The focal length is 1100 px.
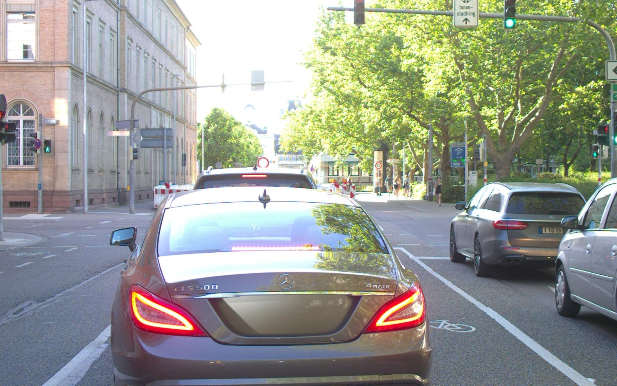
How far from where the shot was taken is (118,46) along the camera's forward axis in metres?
53.8

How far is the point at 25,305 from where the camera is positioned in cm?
1339

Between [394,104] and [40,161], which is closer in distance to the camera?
[40,161]

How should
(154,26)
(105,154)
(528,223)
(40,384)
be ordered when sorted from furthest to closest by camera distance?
1. (154,26)
2. (105,154)
3. (528,223)
4. (40,384)

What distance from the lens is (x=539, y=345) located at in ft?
33.2

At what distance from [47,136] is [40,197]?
2.62m

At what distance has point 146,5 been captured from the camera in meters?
60.9

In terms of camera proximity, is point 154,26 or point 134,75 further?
point 154,26

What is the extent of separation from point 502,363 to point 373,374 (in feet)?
12.6

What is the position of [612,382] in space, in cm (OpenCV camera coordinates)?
(232, 145, 832)

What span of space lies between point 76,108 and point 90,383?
122ft

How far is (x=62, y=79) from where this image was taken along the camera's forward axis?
44357 mm

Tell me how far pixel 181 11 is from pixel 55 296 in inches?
2551

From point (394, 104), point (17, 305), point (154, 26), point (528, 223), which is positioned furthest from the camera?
point (394, 104)

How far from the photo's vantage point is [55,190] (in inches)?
1747

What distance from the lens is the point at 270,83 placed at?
48.0 m

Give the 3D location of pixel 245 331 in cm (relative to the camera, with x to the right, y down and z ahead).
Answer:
(-31, 72, 566)

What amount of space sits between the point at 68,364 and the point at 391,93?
58.9 metres

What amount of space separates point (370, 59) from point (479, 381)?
6424 cm

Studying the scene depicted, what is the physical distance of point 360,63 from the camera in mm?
71951

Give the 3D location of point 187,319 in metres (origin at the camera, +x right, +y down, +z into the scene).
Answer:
(-0.62, 0.67, 5.72)

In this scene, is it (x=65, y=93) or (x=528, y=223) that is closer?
(x=528, y=223)

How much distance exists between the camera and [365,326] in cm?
574
